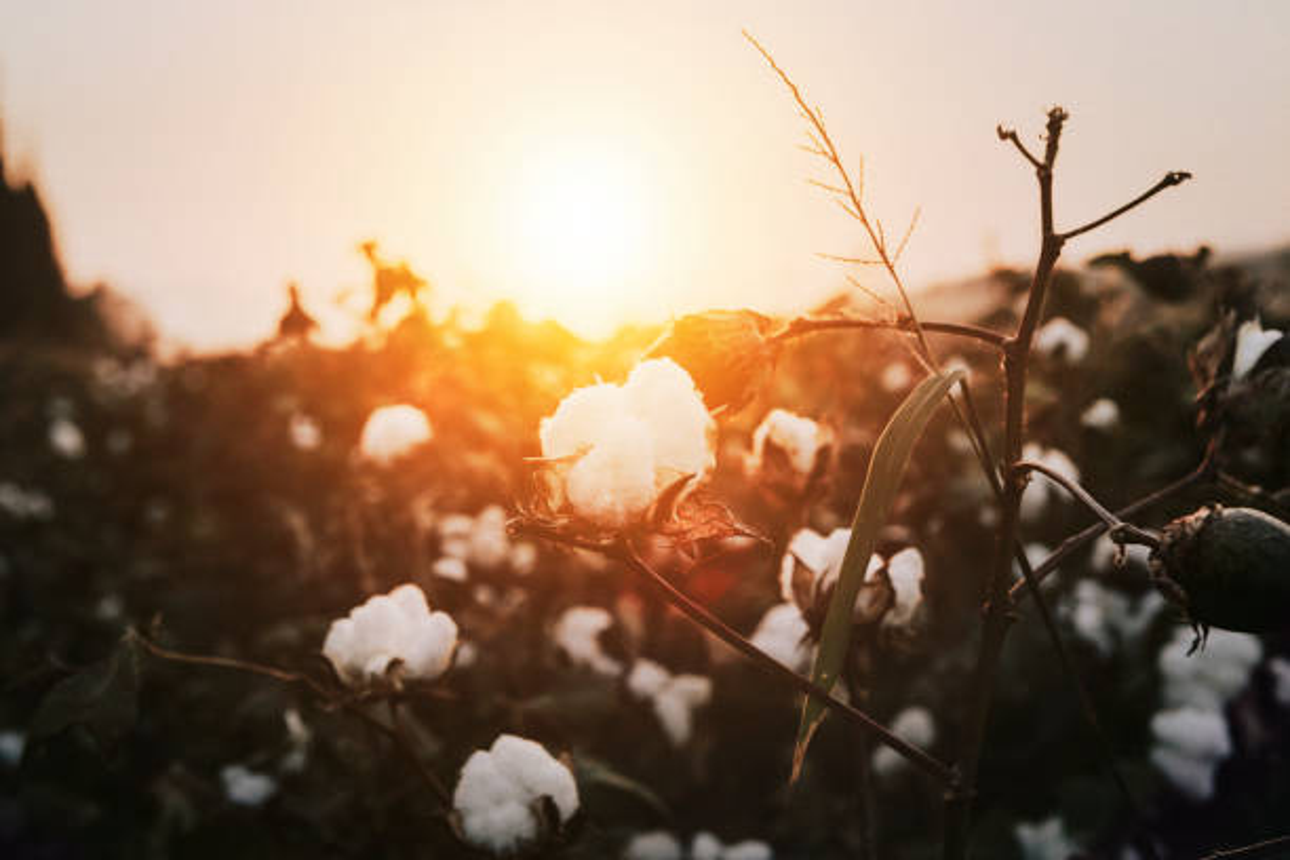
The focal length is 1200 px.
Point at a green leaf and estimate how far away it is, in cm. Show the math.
Position in the image: (867, 540)
Opposite edges: (795, 776), (930, 376)
Apparent span = √((930 − 795)² + (776 − 376)²) = 422 px
Real span ≈ 14.8 cm
Depth = focal length × real span / apparent span = 1200 × 14.8 / 422 = 42.1 cm
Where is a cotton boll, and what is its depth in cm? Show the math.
Position in the image: (393, 639)
Opposite edges: (323, 648), (456, 629)
Apparent span = √((456 − 323)² + (648 − 629)²) = 134 px
Real span ≈ 7.0 cm
Depth = focal length × real span / apparent span = 1200 × 7.0 / 134 = 62.7 cm
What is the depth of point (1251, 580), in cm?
39.9
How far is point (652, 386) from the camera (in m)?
0.48
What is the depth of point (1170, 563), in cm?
42.0
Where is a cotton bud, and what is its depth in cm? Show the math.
Position in the image: (627, 445)
Opposite edges: (549, 500), (698, 393)
Apparent span = √((698 − 549)² + (500 − 393)²) = 183 px
Real span ≈ 7.3 cm
Depth = focal length × real span / apparent span = 1200 × 7.3 / 183 = 47.9 cm
